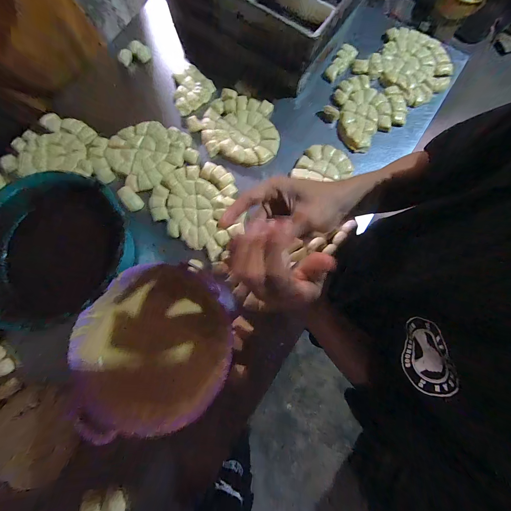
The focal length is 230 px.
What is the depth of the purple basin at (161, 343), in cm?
45.8
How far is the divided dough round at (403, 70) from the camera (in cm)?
63.3
